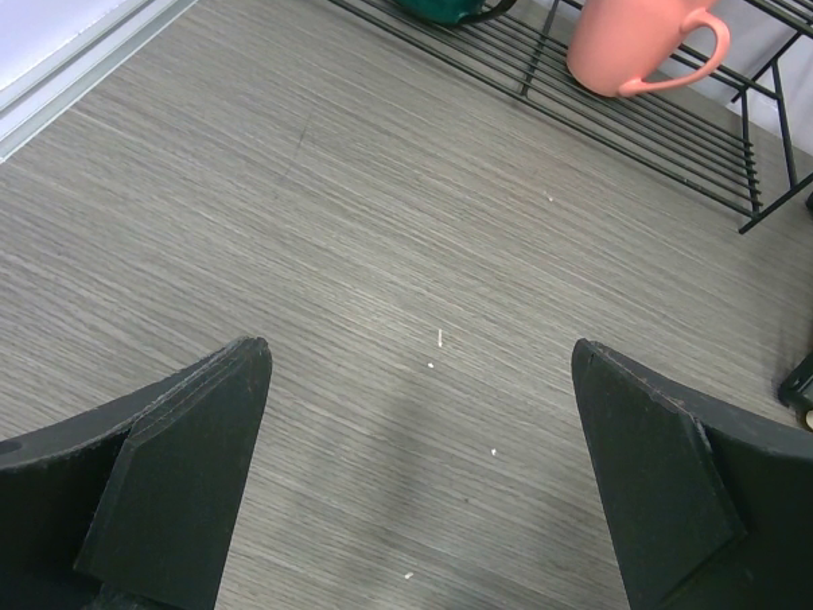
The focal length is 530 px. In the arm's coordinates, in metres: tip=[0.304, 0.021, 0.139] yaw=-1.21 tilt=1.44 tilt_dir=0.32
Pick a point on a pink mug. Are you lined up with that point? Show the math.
Pink mug: pixel (641, 10)
Going straight down, the gripper lands at: (343, 458)
Error right in the picture ≈ 0.162 m
Error up in the picture ≈ 0.284 m
Picture right, in the arm's axes = (cos(yaw), sin(yaw)) = (cos(-1.21), sin(-1.21)) = (0.353, -0.936)
Picture up, in the arm's axes = (-sin(yaw), cos(yaw)) = (0.936, 0.353)
Move = error right × picture right + error up × picture up = 0.162 × (0.353, -0.936) + 0.284 × (0.936, 0.353) = (0.323, -0.051) m
Target = tip + move = (0.304, 0.021) + (0.323, -0.051) = (0.627, -0.030) m
Distance to move = √(0.323² + (-0.051)²) = 0.327 m
Lined up (within 0.02 m)? 0.327 ≥ 0.02, so no
